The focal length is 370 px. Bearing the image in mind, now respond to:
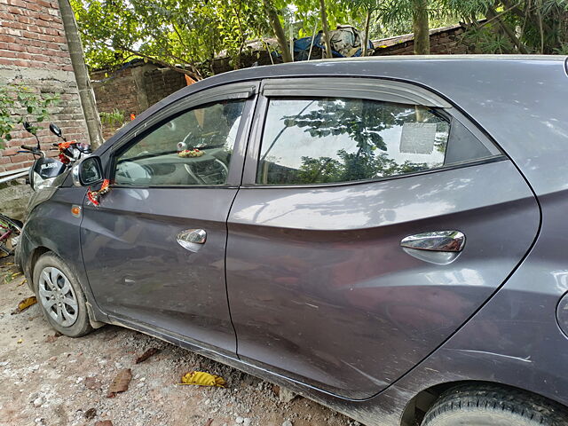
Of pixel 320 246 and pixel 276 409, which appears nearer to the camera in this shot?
pixel 320 246

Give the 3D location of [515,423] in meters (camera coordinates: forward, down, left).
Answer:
(1.08, 0.62, -0.68)

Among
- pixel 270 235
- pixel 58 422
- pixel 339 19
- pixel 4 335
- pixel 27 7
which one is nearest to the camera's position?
pixel 270 235

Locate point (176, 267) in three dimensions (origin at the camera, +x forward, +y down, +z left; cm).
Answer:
(180, 27, 53)

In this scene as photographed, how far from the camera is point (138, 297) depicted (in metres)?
2.06

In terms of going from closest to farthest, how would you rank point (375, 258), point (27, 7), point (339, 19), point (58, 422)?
1. point (375, 258)
2. point (58, 422)
3. point (27, 7)
4. point (339, 19)

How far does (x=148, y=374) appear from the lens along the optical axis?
7.46ft

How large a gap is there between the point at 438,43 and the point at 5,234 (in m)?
7.85

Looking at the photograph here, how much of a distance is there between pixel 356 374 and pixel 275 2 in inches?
257

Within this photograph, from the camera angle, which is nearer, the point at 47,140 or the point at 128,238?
the point at 128,238

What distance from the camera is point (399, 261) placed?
123 centimetres

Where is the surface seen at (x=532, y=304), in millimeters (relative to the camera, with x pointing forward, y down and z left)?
(1019, 255, -691)

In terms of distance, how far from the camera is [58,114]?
5.09 metres

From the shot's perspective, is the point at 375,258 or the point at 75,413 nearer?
the point at 375,258

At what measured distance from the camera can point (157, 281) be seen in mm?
1920

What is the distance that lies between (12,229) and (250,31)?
5.44 metres

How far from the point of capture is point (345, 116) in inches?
57.7

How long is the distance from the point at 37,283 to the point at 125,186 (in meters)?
1.28

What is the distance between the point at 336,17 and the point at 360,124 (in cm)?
649

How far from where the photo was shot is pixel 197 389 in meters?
2.13

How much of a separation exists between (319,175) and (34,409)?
81.2 inches

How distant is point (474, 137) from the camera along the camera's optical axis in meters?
1.17

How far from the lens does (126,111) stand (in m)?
10.2
